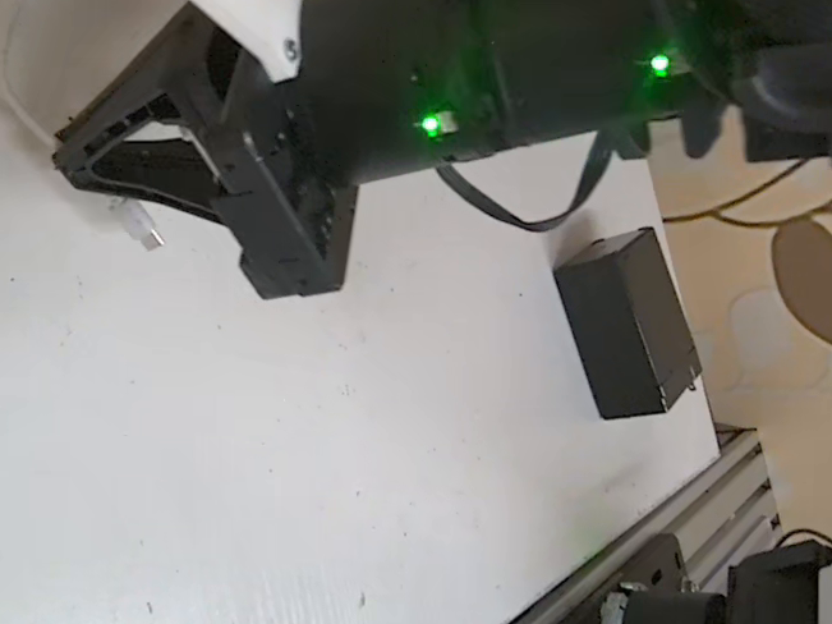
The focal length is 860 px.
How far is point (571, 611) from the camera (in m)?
0.494
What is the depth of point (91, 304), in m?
0.322
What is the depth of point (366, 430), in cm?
41.2
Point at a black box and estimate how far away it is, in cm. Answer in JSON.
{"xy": [617, 280], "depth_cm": 53.6}
